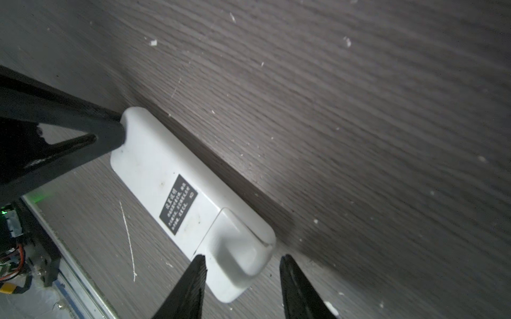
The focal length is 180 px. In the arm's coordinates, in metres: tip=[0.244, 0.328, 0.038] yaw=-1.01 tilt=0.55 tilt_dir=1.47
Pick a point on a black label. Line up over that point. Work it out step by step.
Black label: at (180, 200)
Spot straight below the gripper: (245, 259)
Error right in the picture: about -0.044 m
Error up in the picture: about 0.026 m
Picture right, in the arm's axes = (cos(yaw), sin(yaw)) = (cos(-1.01), sin(-1.01)) = (0.532, -0.847)
Picture up, in the arm's axes = (-sin(yaw), cos(yaw)) = (0.847, 0.532)
Move = error right * picture right + error up * picture up = -0.044 * (0.532, -0.847) + 0.026 * (0.847, 0.532) = (-0.001, 0.051) m
Goal = tip + move = (0.244, 0.328) + (-0.001, 0.051) = (0.243, 0.379) m
Distance to move = sqrt((-0.001)^2 + 0.051^2) = 0.051 m
Lined up before moving (within 0.02 m)? 0.051 >= 0.02, so no
